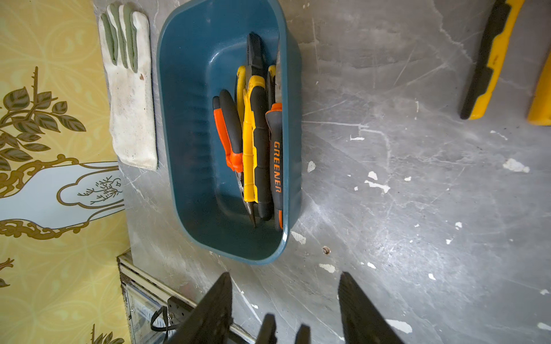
I need to move sideways to line up with the dark teal storage box at (185, 125), and the move is 12.5 centimetres to the left.
Looking down the gripper's axis, the fingertips are behind the dark teal storage box at (185, 125) by 18.4 centimetres.
Looking through the wrist camera, the vertical separation between the gripper's forward line and the dark teal storage box at (185, 125) is 2.8 centimetres up.
